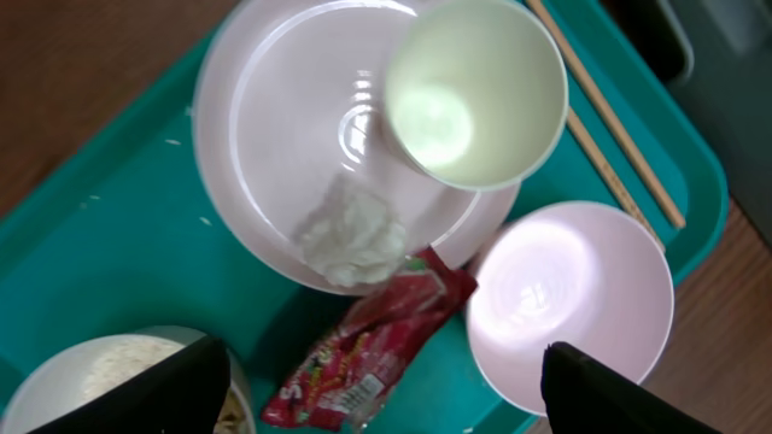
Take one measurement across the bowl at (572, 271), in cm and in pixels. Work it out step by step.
Actual size ≈ 12.1 cm
Edge pixels: (469, 337), (668, 269)
Apparent size = √((668 - 469)² + (337 - 269)²) = 210 px
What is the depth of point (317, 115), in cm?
23.2
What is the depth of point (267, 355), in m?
0.243
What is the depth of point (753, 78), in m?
0.210
